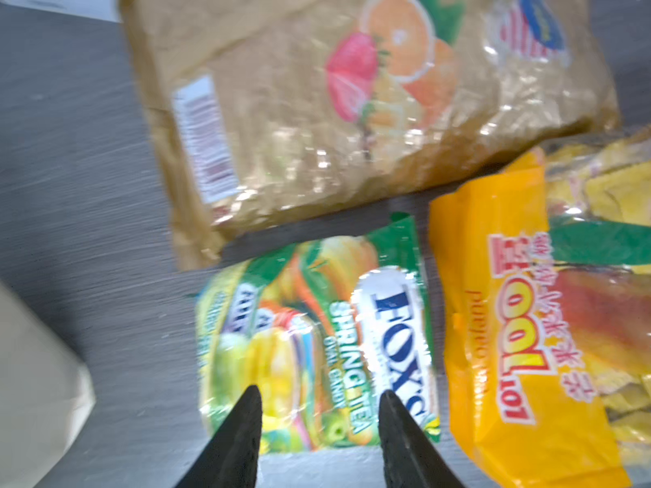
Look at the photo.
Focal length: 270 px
**Question:** With respect to the gripper's fingertips, which is closer: the green packet near (317, 334) or the mango packet near (538, 330)?
**Answer:** green packet

**Question:** To put the gold packet near (348, 118) where the mango packet near (538, 330) is, should it go right or left in the photo?
**Answer:** right

**Question:** Which direction in the image, down or up, should the gold packet near (348, 118) be moved toward the green packet near (317, 334)?
**Answer:** down

